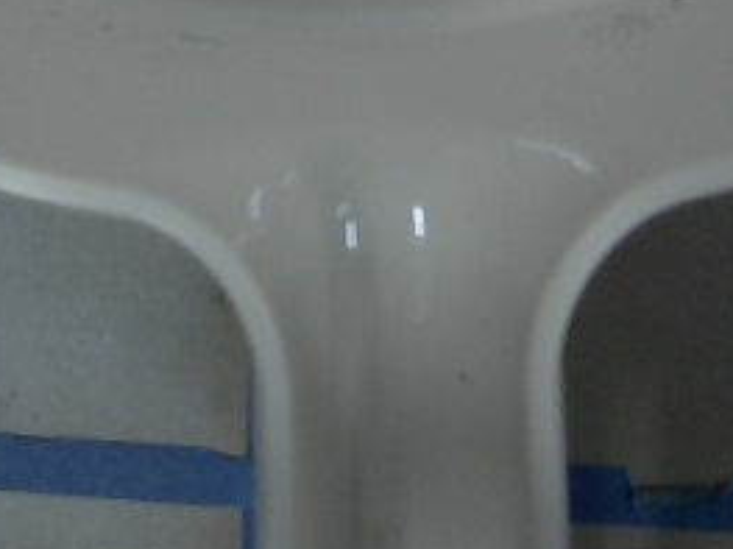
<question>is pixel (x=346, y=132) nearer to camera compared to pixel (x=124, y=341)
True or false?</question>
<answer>True</answer>
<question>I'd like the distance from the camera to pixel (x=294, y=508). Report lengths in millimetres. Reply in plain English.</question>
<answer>From where the picture was taken, pixel (x=294, y=508) is about 132 millimeters away.</answer>
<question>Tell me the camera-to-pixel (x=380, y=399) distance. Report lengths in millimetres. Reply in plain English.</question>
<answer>The estimated depth of pixel (x=380, y=399) from the camera is 133 millimeters.</answer>
